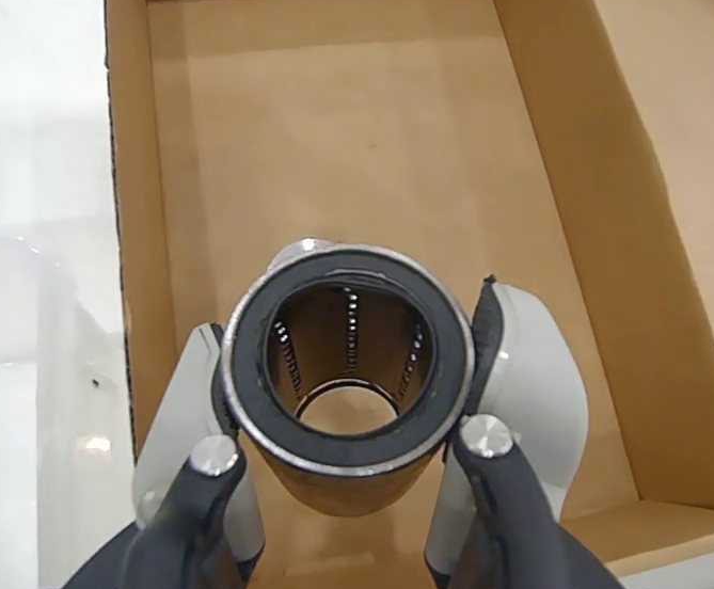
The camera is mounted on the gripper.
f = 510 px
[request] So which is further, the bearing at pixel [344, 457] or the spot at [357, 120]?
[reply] the spot at [357, 120]
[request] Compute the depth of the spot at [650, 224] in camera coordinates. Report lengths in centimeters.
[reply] 20.8 centimeters
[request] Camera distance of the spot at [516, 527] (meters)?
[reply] 0.072 meters
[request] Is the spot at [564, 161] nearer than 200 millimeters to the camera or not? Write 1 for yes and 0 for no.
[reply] 0
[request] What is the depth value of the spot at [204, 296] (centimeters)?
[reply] 23.7 centimeters
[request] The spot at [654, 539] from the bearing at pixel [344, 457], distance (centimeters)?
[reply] 14.2 centimeters
